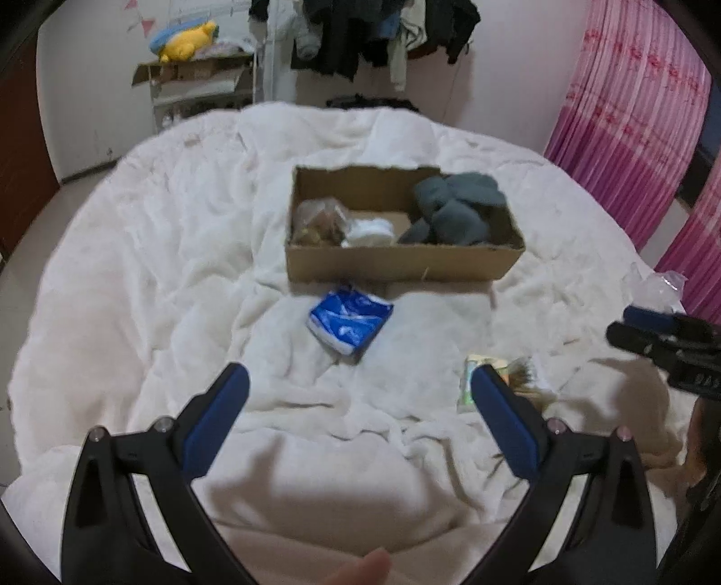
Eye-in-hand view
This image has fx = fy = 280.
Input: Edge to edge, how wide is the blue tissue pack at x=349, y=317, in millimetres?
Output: It measures about 59 millimetres.
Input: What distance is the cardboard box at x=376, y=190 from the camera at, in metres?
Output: Roughly 0.33 metres from the viewpoint.
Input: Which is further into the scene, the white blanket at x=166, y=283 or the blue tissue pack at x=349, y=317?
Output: It's the white blanket.
